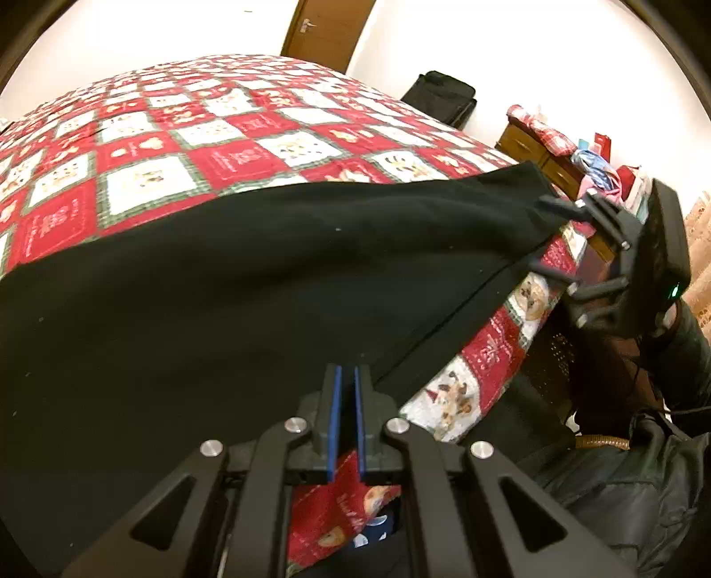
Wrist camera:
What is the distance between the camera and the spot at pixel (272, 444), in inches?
Roughly 2.5 inches

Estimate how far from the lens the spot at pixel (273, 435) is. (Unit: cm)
Roughly 6.7 centimeters

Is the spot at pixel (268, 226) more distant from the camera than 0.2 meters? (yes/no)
No

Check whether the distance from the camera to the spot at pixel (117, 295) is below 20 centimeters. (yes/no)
Yes

